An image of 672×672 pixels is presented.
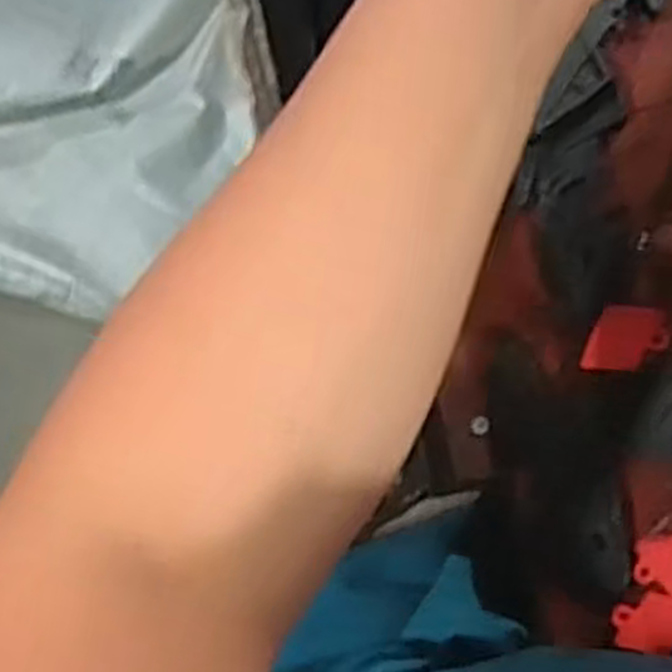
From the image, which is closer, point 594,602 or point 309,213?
point 309,213

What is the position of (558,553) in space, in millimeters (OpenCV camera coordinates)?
(107, 104, 456)

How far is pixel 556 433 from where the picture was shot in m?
0.458

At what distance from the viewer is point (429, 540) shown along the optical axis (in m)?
0.514

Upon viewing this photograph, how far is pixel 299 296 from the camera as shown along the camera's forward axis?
277 millimetres

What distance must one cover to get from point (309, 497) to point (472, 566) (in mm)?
253

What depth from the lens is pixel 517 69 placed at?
29.0 centimetres

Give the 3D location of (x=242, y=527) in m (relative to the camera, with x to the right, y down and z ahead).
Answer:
(-0.025, 0.052, 0.268)

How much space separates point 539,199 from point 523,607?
0.197m

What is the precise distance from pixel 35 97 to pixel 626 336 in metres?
0.932

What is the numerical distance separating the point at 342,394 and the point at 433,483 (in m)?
0.219

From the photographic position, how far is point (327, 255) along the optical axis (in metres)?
0.278

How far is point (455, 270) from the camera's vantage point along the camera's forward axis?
298 millimetres

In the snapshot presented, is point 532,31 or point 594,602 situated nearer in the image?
point 532,31

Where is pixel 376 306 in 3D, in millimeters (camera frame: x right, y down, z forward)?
(12, -7, 280)

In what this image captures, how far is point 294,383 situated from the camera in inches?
10.83

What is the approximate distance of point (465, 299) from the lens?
30.7cm

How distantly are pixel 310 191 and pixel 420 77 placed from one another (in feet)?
0.139

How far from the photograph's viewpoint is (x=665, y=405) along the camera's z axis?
0.439m

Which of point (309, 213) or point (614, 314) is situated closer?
point (309, 213)

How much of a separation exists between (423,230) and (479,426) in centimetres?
20.5
